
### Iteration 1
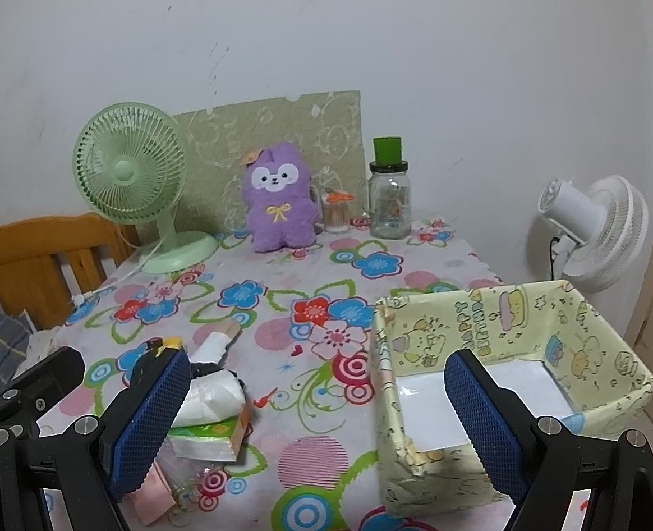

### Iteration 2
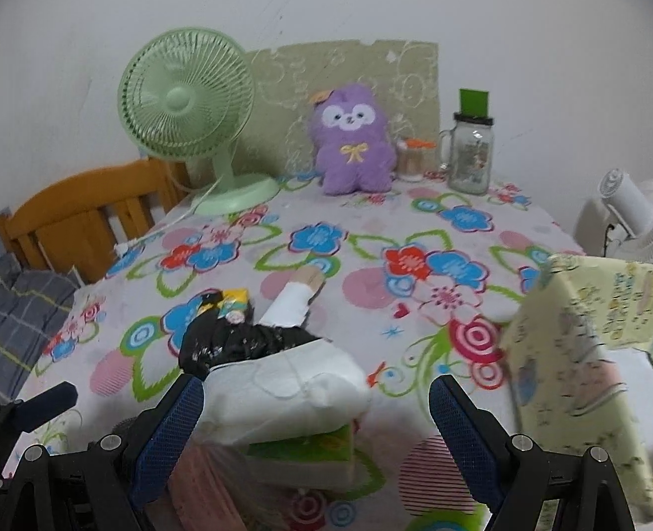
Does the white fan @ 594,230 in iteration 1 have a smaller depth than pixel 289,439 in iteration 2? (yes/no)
no
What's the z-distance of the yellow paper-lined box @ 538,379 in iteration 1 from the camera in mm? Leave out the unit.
286

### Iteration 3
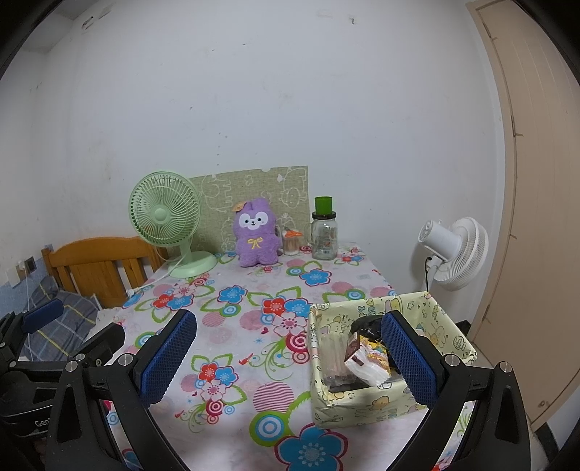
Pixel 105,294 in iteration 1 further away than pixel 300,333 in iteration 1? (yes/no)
yes
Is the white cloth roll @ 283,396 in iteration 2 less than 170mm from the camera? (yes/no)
yes
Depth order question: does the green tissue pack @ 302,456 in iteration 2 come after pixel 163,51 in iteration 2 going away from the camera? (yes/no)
no
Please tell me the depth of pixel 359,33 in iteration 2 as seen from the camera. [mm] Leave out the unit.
472
